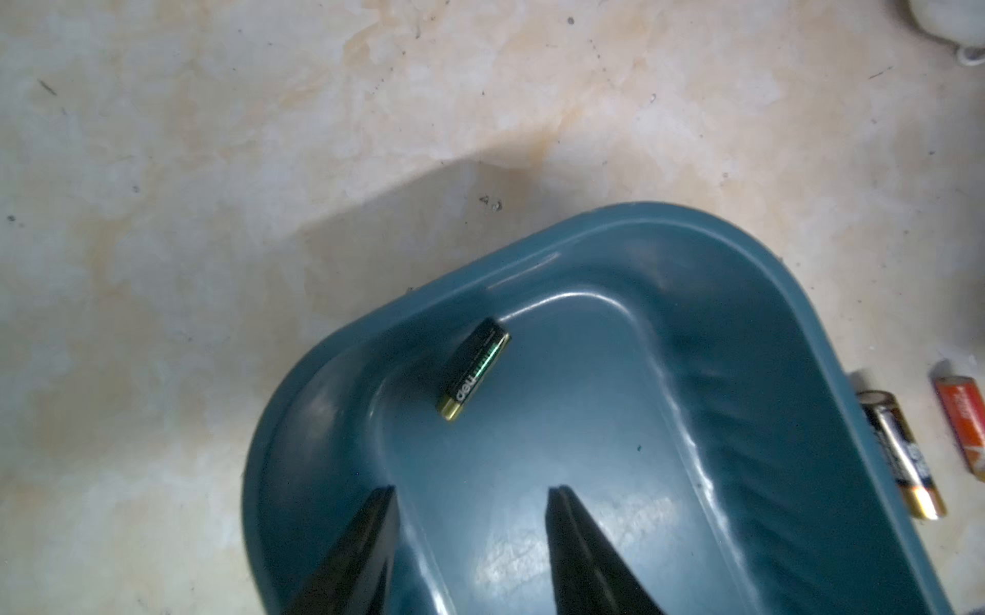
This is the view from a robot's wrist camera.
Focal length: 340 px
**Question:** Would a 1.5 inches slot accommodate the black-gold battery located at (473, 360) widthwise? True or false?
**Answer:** True

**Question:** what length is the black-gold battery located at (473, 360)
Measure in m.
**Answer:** Around 0.043 metres, longest side.

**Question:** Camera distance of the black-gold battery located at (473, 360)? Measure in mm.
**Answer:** Its depth is about 148 millimetres.

